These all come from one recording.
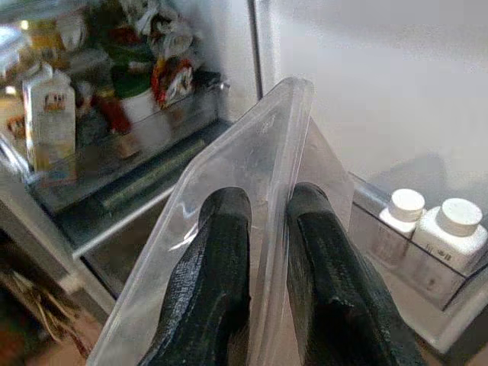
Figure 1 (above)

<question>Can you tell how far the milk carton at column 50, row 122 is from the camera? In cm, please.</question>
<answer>57.2</answer>
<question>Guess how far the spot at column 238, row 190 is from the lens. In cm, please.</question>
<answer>9.1</answer>
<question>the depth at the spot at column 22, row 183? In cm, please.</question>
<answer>54.7</answer>
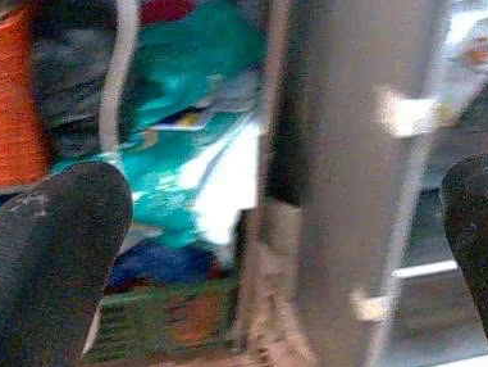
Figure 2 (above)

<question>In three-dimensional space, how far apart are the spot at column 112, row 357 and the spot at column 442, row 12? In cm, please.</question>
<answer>78.1</answer>
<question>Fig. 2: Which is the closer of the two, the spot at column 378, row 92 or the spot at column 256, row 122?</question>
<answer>spot at column 378, row 92</answer>
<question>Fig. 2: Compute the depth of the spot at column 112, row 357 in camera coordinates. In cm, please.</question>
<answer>92.0</answer>
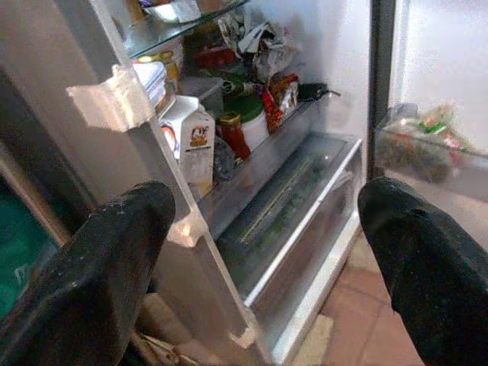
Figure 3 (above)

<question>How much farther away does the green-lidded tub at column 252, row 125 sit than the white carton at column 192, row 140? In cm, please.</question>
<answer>13.1</answer>
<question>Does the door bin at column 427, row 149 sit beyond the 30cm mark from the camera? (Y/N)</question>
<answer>Y</answer>
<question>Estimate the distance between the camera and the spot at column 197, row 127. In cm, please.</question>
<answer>49.7</answer>
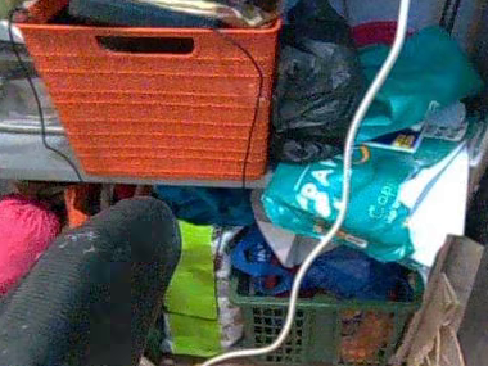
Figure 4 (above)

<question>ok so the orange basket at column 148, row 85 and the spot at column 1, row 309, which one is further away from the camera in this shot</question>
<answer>orange basket at column 148, row 85</answer>
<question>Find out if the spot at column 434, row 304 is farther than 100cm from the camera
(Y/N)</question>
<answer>N</answer>
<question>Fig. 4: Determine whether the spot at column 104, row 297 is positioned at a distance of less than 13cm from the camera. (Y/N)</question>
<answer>Y</answer>
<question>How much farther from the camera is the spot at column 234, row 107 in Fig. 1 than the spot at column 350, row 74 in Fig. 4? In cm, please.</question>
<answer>15.8</answer>
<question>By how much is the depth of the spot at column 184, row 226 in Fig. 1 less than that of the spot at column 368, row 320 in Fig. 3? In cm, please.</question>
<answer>62.7</answer>
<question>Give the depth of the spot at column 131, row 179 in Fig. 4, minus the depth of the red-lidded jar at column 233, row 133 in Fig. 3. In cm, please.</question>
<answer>12.5</answer>
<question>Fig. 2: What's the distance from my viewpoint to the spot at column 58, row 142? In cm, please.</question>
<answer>63.6</answer>
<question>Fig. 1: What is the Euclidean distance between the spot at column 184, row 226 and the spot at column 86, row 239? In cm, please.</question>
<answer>52.0</answer>
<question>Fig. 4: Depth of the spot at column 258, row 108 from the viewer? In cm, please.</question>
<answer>62.0</answer>
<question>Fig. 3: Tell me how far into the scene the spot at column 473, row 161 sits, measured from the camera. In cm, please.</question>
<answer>60.4</answer>
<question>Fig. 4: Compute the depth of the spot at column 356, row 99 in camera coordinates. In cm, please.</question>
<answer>64.7</answer>
